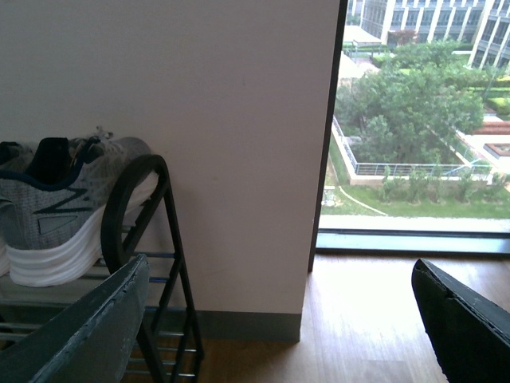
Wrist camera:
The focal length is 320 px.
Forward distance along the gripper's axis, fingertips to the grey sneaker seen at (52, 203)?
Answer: Along where the gripper points, the separation between its tips and the grey sneaker seen at (52, 203) is 17.6 centimeters.
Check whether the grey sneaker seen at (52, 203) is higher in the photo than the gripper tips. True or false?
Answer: True.
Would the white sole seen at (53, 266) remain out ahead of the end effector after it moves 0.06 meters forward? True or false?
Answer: True.
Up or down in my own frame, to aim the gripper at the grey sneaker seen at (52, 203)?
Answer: To aim directly at the grey sneaker seen at (52, 203), the end effector must shift, in its own frame, down.
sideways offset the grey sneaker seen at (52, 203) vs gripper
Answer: The left/right gap between the gripper fingers and the grey sneaker seen at (52, 203) measures 20.0 centimeters to the left.
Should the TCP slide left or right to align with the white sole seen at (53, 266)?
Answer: For alignment with the white sole seen at (53, 266), the direction of travel is left.
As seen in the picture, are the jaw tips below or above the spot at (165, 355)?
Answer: The jaw tips appear above the spot at (165, 355) in the picture.
